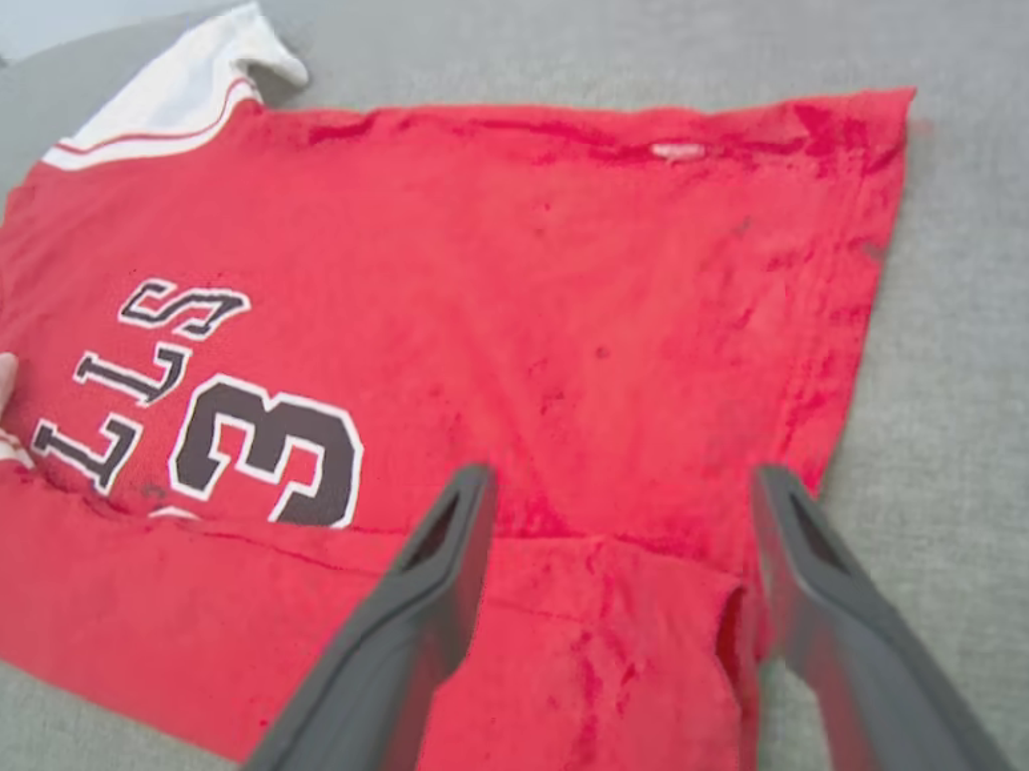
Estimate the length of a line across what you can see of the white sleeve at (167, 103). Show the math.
Physical size: about 13.7 cm
Edge pixels: (60, 167), (278, 38)
Apparent size = sqrt((278 - 60)^2 + (167 - 38)^2) = 253 px
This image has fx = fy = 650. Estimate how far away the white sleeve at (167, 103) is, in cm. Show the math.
Distance = focal length * physical size / apparent size = 650 * 13.7 / 253 = 35.2 cm
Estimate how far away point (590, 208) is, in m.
0.228
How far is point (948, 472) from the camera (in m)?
0.164
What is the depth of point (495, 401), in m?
0.200
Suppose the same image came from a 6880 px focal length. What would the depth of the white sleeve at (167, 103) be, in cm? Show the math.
Distance = focal length * physical size / apparent size = 6880 * 13.7 / 253 = 372.6 cm
